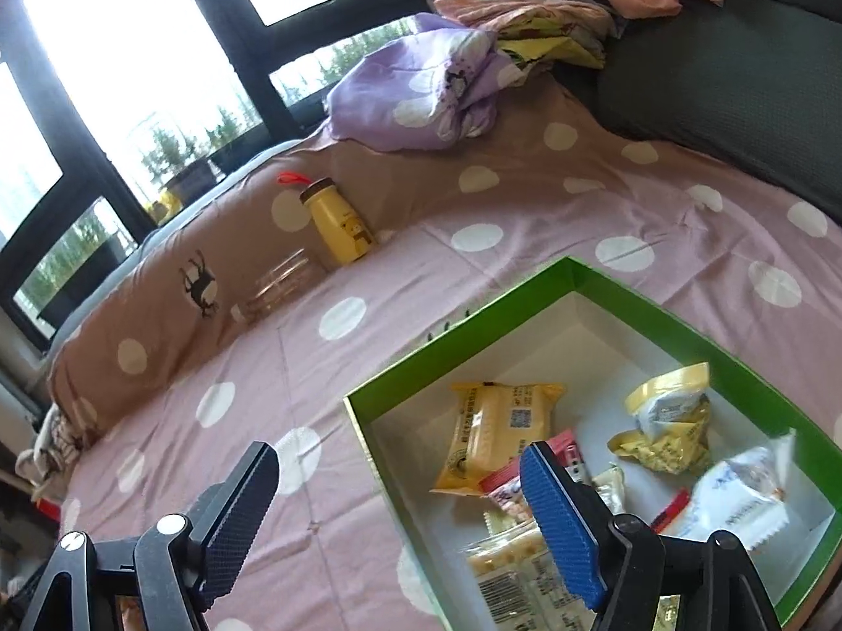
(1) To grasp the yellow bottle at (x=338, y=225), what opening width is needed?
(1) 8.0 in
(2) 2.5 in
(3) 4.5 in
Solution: 2
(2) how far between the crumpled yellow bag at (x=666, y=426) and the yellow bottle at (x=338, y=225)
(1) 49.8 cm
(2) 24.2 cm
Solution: 1
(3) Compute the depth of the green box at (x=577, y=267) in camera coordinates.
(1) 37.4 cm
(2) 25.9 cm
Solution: 2
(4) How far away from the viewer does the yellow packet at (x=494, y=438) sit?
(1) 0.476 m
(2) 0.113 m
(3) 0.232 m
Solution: 3
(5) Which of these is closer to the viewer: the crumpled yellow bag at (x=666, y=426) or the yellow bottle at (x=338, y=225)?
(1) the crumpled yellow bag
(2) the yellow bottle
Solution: 1
